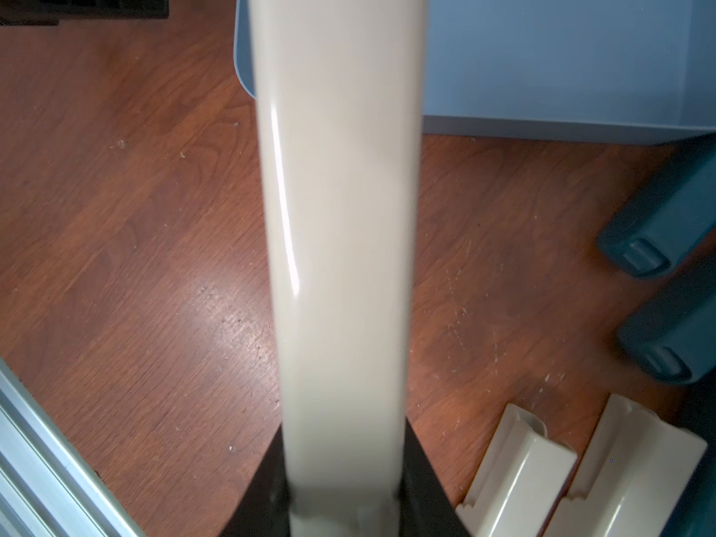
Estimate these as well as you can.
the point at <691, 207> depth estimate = 0.16 m
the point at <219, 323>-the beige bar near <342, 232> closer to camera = the beige bar near <342, 232>
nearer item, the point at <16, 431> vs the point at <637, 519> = the point at <637, 519>
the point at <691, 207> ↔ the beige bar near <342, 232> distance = 0.20 m
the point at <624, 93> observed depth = 0.19 m
